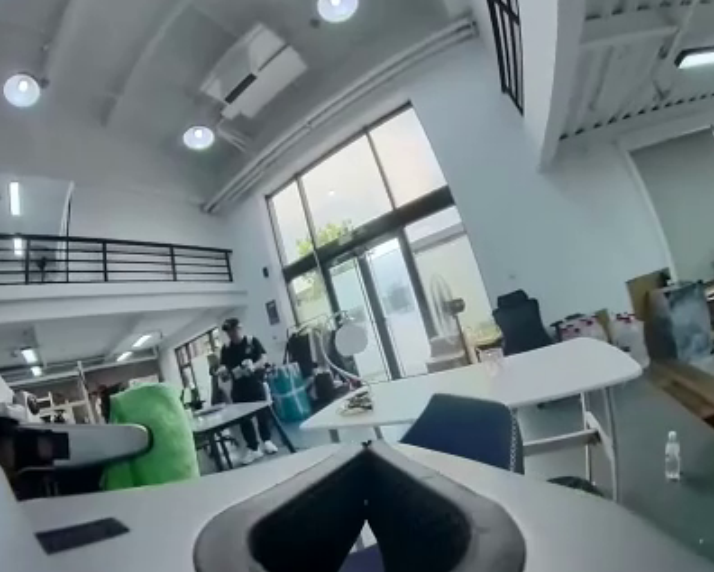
Query: what is distance of the blue chair at pixel (458, 432) to the camera
(A) 0.3 m
(B) 0.6 m
Result: (B) 0.6 m
Query: what is distance of the surface at (567, 221) to the camera
(A) 2.8 m
(B) 10.5 m
(C) 5.4 m
(D) 1.5 m
Result: (A) 2.8 m
Query: what is distance of the surface at (586, 166) to the camera
(A) 4.4 m
(B) 1.6 m
(C) 2.7 m
Result: (C) 2.7 m
Query: what is distance of the surface at (296, 83) to the camera
(A) 4.3 m
(B) 7.9 m
(C) 2.4 m
Result: (A) 4.3 m
Query: what is distance of the surface at (606, 255) to the camera
(A) 5.4 m
(B) 2.6 m
Result: (B) 2.6 m
Query: what is distance of the surface at (480, 260) to the camera
(A) 3.4 m
(B) 1.6 m
(C) 7.2 m
(D) 15.5 m
Result: (A) 3.4 m
Query: Camera distance of the surface at (520, 222)?
(A) 3.1 m
(B) 11.8 m
(C) 7.6 m
(D) 4.9 m
Result: (A) 3.1 m
